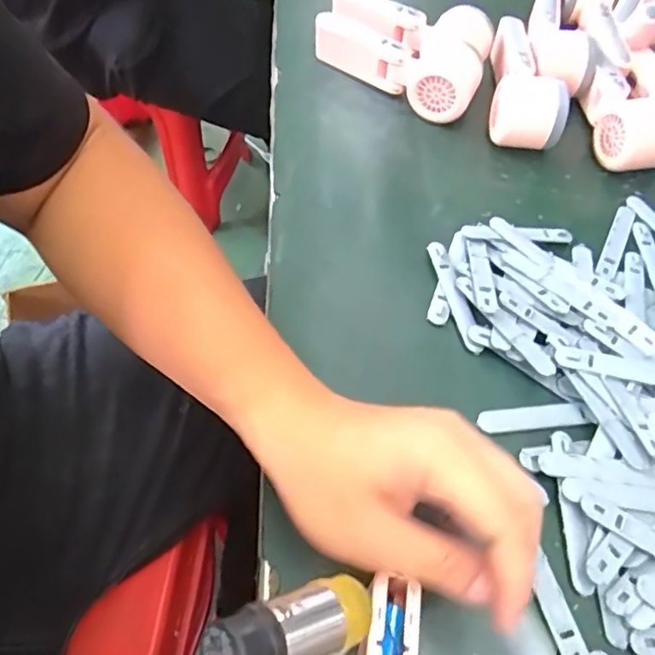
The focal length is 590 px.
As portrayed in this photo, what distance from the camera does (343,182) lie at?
1.672 ft

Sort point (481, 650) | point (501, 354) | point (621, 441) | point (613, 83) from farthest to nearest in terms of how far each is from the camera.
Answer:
1. point (613, 83)
2. point (501, 354)
3. point (621, 441)
4. point (481, 650)

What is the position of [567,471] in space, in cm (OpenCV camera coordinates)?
(14.7, 8.8, 36.1)

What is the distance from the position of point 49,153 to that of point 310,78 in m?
0.347

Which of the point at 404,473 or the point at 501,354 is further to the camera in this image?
the point at 501,354

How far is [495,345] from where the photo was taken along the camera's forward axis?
0.413m

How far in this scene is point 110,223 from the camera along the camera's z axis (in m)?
0.342

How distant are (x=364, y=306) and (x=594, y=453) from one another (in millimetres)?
183

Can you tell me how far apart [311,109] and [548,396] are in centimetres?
35.3

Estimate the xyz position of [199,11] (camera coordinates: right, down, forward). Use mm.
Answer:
(-211, -523, 977)

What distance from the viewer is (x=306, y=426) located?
0.285 m

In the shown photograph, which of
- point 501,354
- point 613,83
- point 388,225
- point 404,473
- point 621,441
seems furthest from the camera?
point 613,83

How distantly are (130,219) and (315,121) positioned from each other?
279mm

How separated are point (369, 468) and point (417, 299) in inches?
8.08

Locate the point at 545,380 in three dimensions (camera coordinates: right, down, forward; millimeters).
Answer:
(148, 36, 401)

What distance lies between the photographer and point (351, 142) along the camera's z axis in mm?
545

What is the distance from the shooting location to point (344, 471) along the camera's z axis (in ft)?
0.875

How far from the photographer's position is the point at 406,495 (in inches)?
10.27

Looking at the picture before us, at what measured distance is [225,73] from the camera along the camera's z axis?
3.297ft

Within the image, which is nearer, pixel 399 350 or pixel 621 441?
pixel 621 441

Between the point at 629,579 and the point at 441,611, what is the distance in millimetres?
111

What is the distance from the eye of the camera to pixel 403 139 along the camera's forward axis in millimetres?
541
